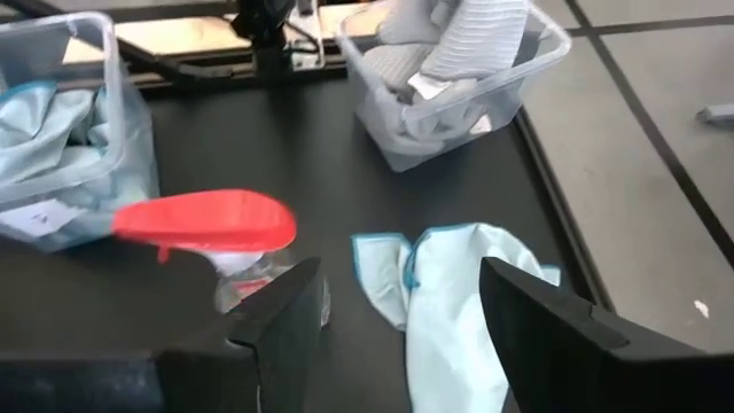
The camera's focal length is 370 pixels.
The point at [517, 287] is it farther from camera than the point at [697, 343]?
no

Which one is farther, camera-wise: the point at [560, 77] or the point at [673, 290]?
the point at [560, 77]

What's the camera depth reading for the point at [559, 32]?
0.46 m

